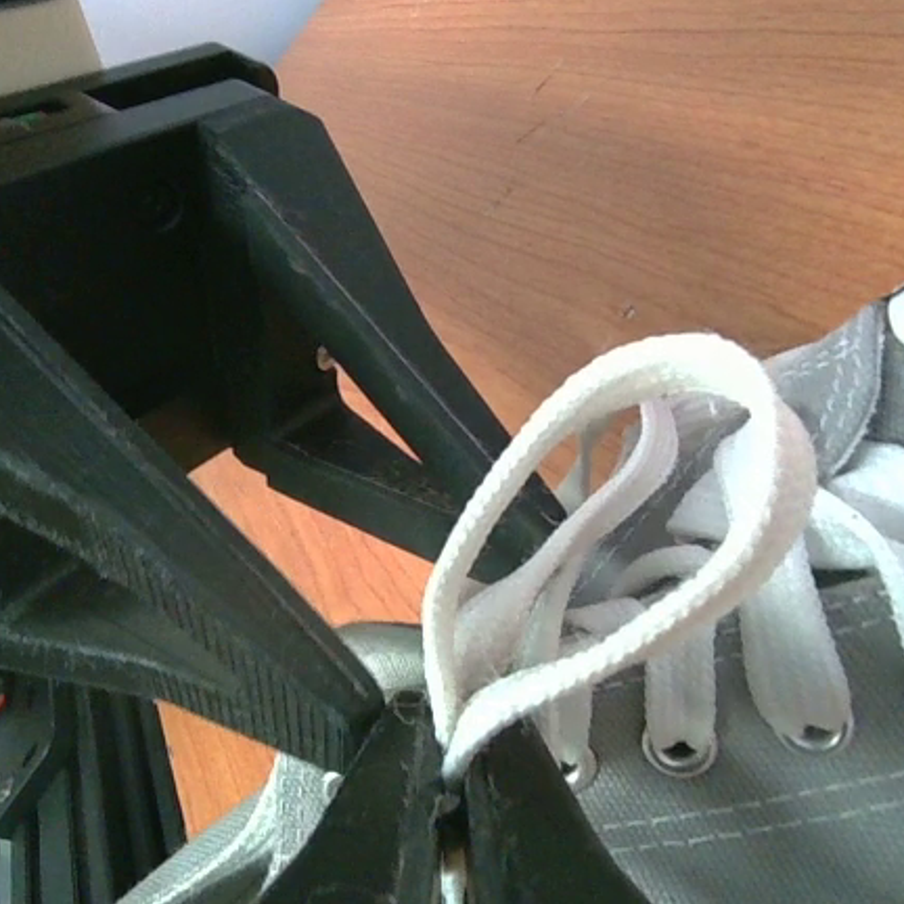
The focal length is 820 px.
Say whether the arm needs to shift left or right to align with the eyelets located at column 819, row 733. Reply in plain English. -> I'd say right.
